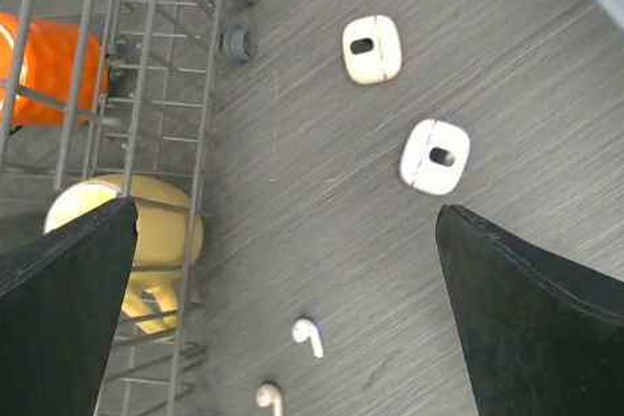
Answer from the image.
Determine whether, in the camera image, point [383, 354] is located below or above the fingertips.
Below.
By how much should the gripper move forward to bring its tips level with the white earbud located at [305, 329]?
Around 68 millimetres.
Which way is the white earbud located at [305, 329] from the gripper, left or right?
Right.
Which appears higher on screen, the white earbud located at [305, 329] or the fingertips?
The fingertips.
